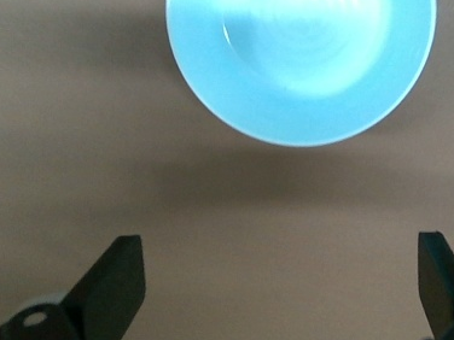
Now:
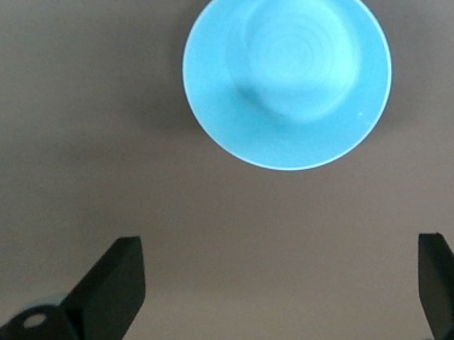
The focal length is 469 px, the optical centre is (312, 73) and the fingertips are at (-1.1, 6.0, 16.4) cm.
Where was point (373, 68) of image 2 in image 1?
[411, 18]
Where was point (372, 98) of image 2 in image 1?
[405, 61]
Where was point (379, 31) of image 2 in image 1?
out of view
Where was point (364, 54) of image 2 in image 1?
[398, 1]
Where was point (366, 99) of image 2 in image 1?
[396, 64]
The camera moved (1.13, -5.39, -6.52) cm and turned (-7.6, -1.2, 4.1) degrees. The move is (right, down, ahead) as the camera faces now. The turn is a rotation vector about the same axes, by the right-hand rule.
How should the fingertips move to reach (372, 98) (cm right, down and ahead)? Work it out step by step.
Same point in image 1: (405, 61)
Lens distortion: small
Without the rotation = (405, 61) rotated by (7.6, 1.2, -4.1) degrees = (413, -9)
Disparity in y = -9 − 98 = -107 px
Pixels from centre = -9 − 73 = -82 px
Depth = (focal length × move down − pixels from centre × move ahead) / disparity = (469 × (-5.39) − (-82) × (-6.52)) / (-107) = (-2527.91 − 534.64) / (-107) = -3062.55 / (-107) = 28.6 cm
Right of the camera = (x − centre x) × depth / focal length = (372 − 312) × 28.6 / 469 = 3.7 cm
Down from the camera = (y − centre y) × depth / focal length = (98 − 73) × 28.6 / 469 = 1.5 cm
From the fingertips = (right, down, depth) − fingertips = (3.7, 1.5, 28.6) − (-1.1, 6.0, 16.4) = (4.8, -4.5, 12.2) cm
Between the fingers? no
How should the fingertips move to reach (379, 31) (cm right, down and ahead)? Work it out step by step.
Same point in image 1: out of view, so can't triangulate
Depth ≈ 26.6 cm
Right of the camera = (x − centre x) × depth / focal length = (379 − 312) × 26.6 / 469 = 3.8 cm
Down from the camera = (y − centre y) × depth / focal length = (31 − 73) × 26.6 / 469 = -2.4 cm
From the fingertips = (right, down, depth) − fingertips = (3.8, -2.4, 26.6) − (-1.1, 6.0, 16.4) = (4.9, -8.4, 10.2) cm
Between the fingers? no
